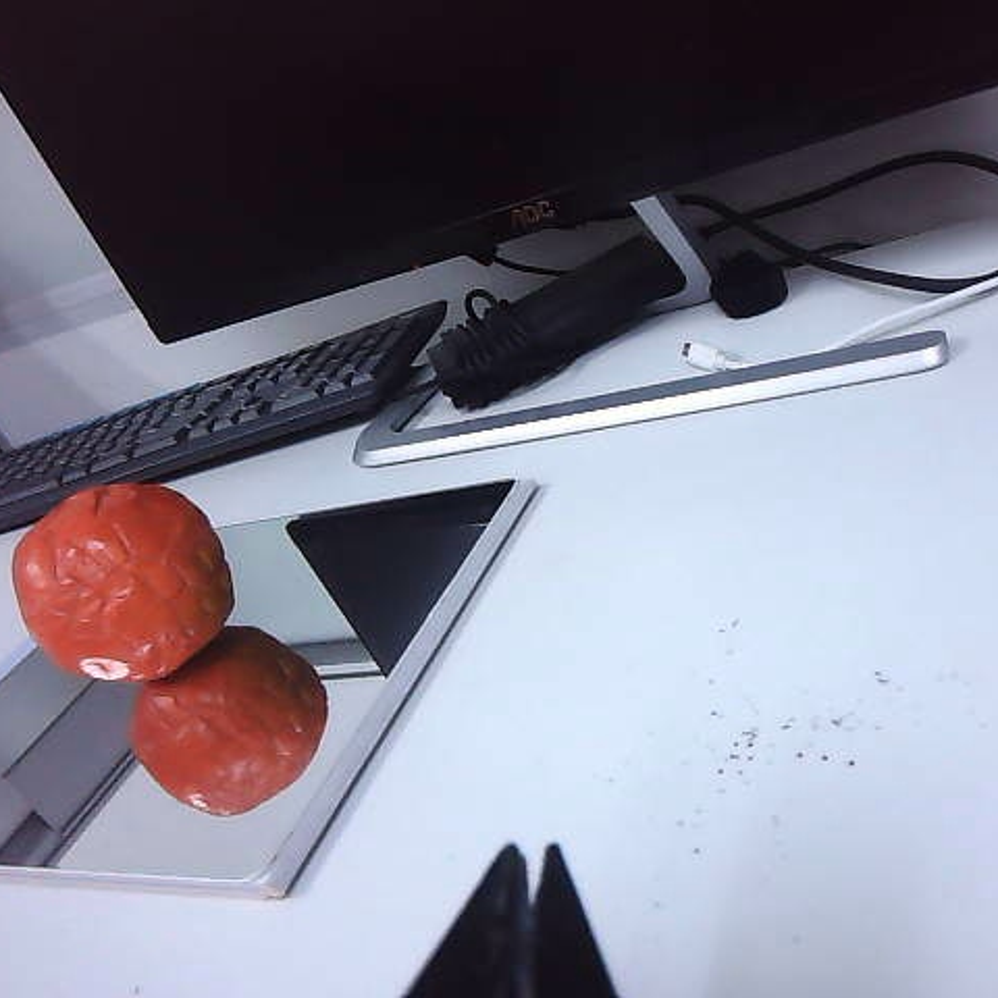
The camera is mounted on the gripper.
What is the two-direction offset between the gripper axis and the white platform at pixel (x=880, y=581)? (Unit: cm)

8.2 centimetres to the right, 8.5 centimetres down

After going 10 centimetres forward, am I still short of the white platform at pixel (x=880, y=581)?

Yes

